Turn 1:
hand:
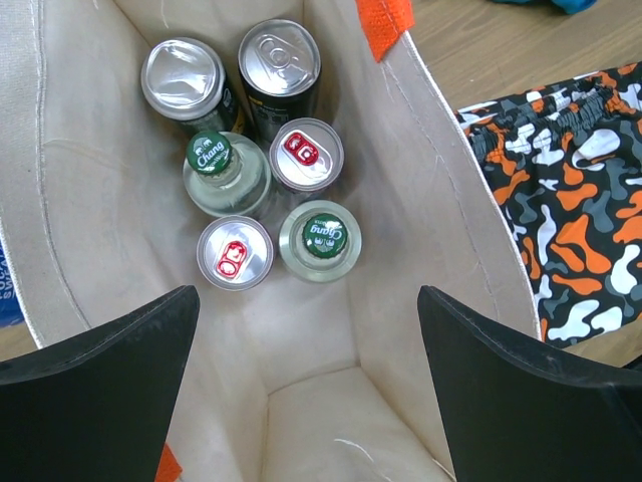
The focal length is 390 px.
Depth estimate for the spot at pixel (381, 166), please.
around 25.8cm
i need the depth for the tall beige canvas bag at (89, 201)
around 19.9cm
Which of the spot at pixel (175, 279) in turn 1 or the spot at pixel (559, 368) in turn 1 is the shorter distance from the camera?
the spot at pixel (559, 368) in turn 1
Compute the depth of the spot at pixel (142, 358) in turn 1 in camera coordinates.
around 10.6cm
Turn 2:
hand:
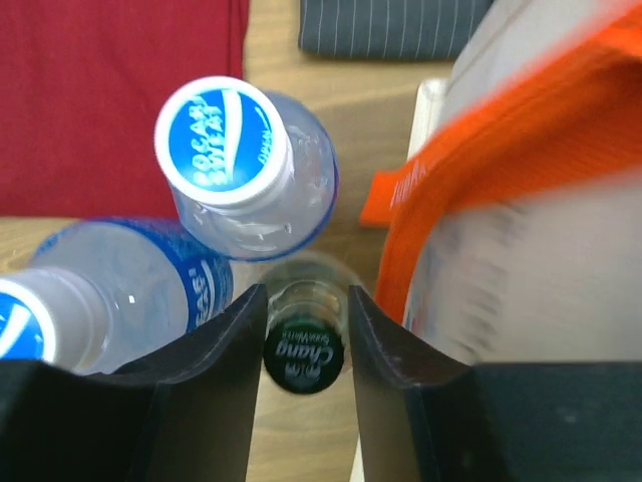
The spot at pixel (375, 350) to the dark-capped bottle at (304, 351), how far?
around 4.8cm
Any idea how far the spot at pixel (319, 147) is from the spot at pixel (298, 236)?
around 3.0cm
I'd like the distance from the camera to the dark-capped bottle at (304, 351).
around 12.9cm
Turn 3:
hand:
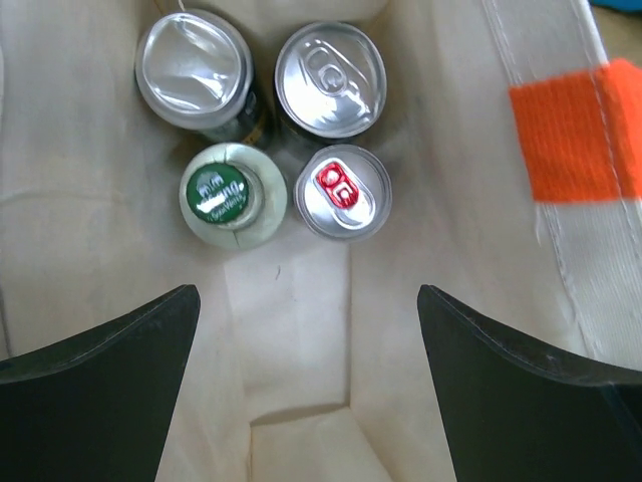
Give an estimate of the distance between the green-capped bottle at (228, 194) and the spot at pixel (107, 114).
around 6.5cm
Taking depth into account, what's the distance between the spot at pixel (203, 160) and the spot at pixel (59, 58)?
around 8.2cm
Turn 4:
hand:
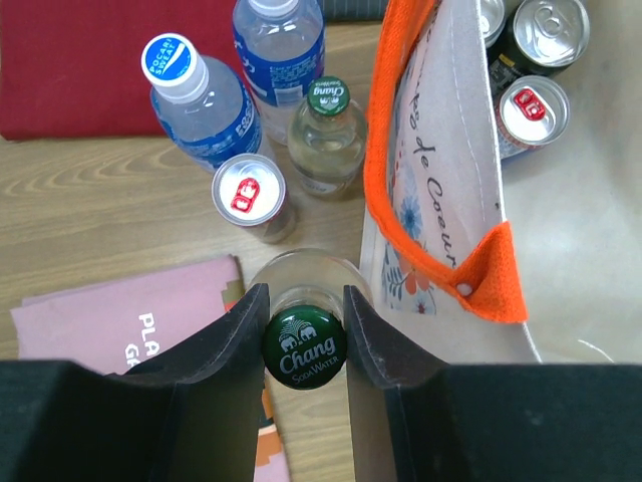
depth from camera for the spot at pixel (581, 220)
around 32.6cm
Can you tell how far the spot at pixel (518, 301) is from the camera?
around 14.8cm
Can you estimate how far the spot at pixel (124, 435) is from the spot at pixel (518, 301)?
around 14.7cm
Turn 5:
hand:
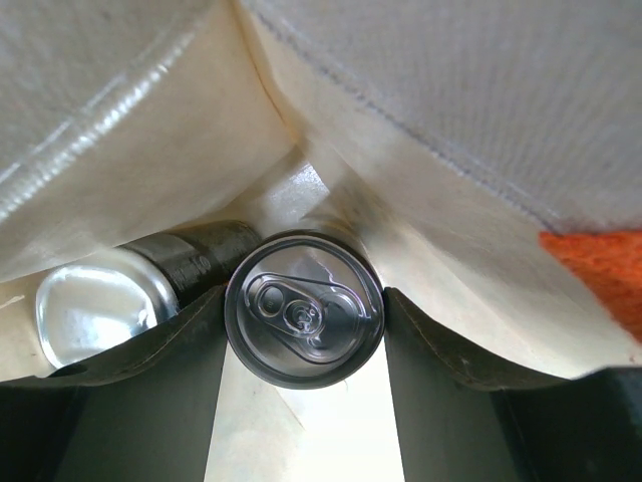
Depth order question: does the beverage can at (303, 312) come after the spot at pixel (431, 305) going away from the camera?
nope
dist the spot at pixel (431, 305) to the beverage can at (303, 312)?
around 12.9cm
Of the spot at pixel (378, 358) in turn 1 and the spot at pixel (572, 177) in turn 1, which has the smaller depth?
the spot at pixel (378, 358) in turn 1
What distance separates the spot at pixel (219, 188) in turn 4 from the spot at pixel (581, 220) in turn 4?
around 29.5cm
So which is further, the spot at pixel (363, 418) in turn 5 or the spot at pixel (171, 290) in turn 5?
the spot at pixel (363, 418) in turn 5
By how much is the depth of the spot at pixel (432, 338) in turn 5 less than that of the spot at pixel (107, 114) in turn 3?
8.0cm
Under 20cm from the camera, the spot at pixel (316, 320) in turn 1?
nope
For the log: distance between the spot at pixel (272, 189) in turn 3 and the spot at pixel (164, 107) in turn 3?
around 6.6cm
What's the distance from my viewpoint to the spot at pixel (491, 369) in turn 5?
around 7.2cm
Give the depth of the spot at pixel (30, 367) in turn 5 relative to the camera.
around 13.4cm
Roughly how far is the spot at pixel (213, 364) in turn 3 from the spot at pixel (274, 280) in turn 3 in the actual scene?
around 8.9cm
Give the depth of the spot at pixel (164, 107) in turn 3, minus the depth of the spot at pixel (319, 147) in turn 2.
5.8cm
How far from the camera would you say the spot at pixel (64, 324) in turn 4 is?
around 37.8cm
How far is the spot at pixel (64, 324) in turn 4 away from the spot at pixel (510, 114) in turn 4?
around 43.5cm
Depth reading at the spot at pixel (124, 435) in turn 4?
around 3.0cm
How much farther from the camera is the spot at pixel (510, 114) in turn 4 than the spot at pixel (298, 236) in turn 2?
15.4cm
